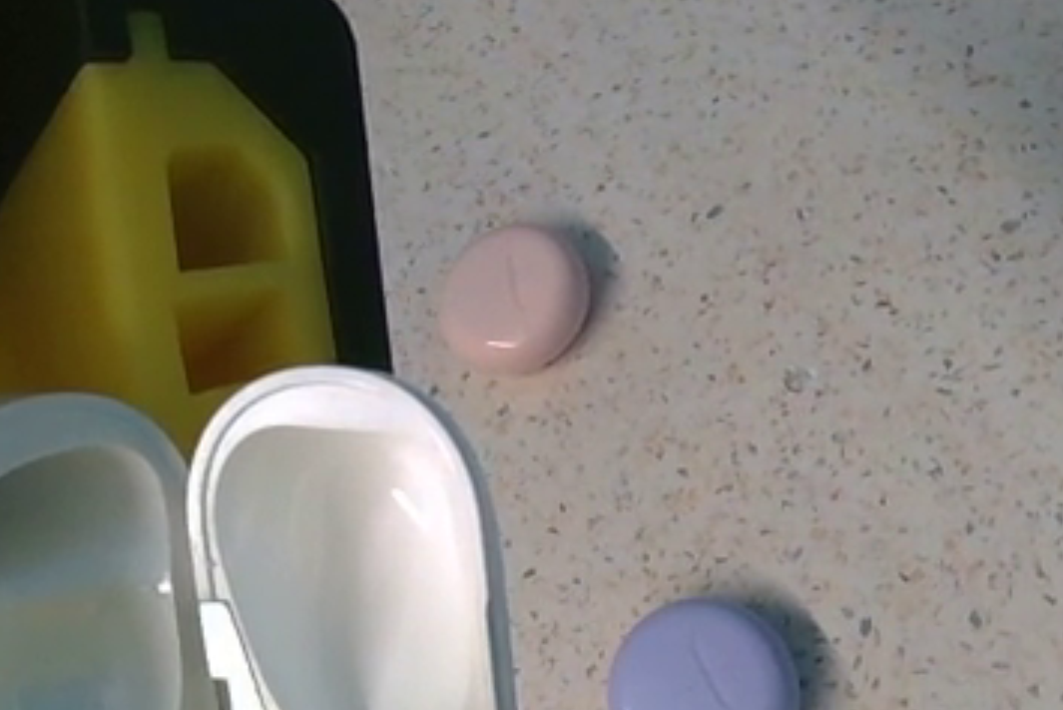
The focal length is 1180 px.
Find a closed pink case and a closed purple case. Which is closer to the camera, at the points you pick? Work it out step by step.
Closed pink case: at (516, 298), depth ~ 36.0 cm
Closed purple case: at (708, 690), depth ~ 29.3 cm
Compare the depths: 29.3 < 36.0
Answer: closed purple case
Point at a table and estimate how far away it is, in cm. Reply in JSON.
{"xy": [968, 160], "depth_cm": 33.3}
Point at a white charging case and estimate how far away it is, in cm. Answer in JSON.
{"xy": [70, 669], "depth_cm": 8.4}
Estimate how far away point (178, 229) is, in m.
0.099
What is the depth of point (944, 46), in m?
0.349
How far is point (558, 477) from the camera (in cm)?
35.4
